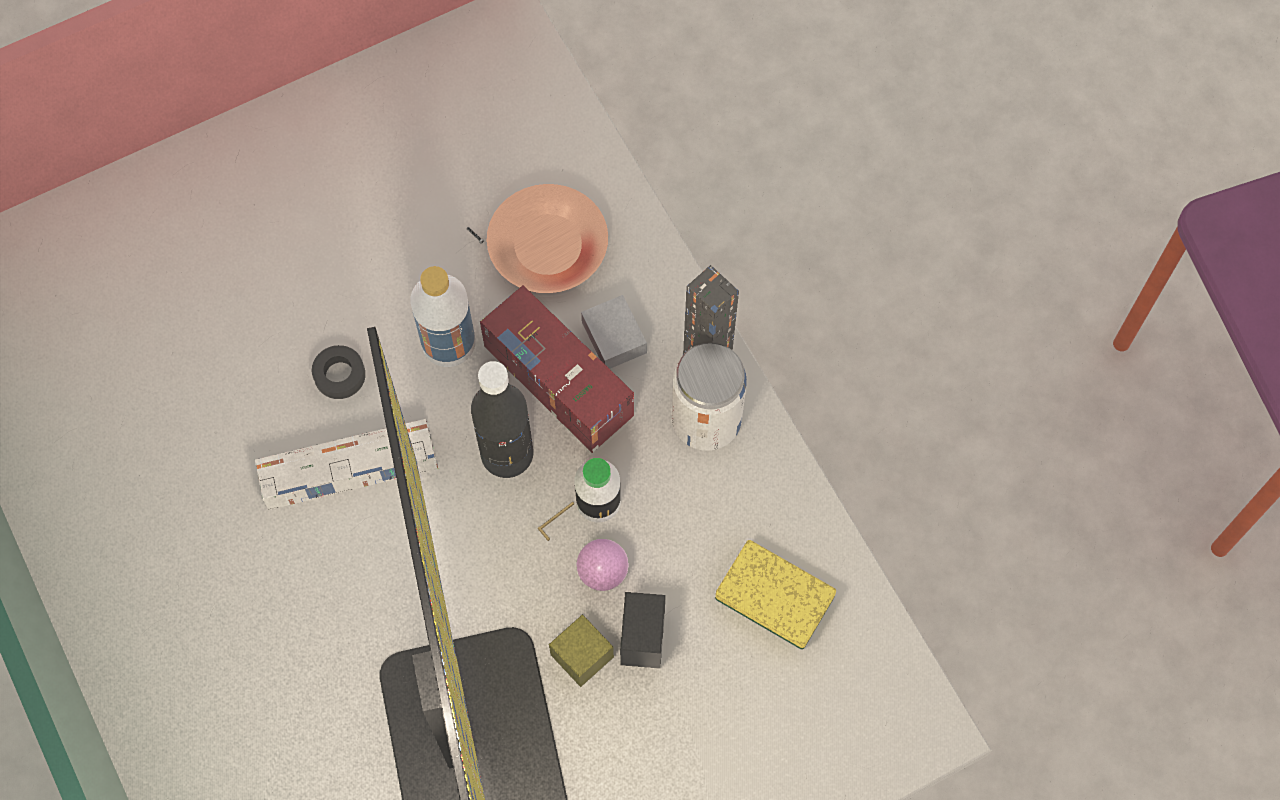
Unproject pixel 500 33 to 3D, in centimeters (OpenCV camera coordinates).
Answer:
(-17.2, -45.3, 243.4)

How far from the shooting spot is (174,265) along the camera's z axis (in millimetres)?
2316

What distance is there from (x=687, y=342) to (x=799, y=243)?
1.189 meters

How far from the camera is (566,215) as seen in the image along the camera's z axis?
2334 millimetres

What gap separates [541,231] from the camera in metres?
2.328

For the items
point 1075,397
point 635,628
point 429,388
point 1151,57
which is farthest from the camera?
point 1151,57

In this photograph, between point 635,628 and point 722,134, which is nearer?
point 635,628

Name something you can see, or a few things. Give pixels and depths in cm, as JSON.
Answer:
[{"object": "bottle", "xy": [501, 423], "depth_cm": 207.7}, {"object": "ball", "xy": [602, 564], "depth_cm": 212.2}]

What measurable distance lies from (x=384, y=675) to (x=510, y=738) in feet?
0.504

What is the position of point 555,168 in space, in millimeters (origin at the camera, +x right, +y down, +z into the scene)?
(-101, -278, 2364)

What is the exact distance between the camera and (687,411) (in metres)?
2.134

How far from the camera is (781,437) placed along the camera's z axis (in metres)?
2.236

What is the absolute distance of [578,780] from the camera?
2.091m

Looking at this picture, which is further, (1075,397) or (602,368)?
(1075,397)

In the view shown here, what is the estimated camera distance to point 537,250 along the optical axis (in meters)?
2.319

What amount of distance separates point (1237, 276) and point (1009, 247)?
582mm

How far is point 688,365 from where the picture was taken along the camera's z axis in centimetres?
211.9

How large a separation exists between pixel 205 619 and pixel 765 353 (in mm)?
1364
